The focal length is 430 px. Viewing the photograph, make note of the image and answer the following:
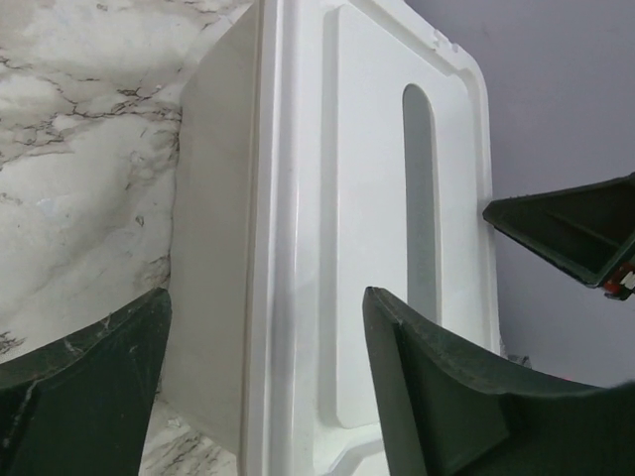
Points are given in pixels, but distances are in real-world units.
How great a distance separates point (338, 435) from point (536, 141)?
50.8 cm

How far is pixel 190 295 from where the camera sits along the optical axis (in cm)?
26.7

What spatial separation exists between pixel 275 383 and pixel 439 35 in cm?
25.3

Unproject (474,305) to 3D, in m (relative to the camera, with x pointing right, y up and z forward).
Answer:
(0.104, -0.045, 0.292)

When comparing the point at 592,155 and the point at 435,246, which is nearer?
the point at 435,246

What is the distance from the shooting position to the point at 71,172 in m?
0.27

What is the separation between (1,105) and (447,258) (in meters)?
0.29

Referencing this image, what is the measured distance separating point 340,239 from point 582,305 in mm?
545

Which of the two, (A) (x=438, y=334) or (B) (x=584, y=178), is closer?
(A) (x=438, y=334)

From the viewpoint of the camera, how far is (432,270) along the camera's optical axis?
0.26m

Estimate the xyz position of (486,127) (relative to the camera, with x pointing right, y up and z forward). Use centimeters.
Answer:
(12.6, 8.3, 33.0)

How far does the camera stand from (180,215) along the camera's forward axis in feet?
0.98

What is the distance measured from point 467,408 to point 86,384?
0.07m

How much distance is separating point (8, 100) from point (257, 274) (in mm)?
199

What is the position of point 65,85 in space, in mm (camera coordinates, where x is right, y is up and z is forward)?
(-164, 99, 268)

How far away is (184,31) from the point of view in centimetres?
33.6

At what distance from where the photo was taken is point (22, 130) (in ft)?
0.81

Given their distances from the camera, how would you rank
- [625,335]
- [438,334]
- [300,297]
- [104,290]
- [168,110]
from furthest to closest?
[625,335] > [168,110] > [104,290] > [300,297] > [438,334]

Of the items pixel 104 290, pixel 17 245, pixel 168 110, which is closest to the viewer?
pixel 17 245

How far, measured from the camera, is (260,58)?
19.7 cm

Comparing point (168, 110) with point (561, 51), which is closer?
point (168, 110)

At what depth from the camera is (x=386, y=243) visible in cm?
22.9

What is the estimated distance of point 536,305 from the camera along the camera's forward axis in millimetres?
649
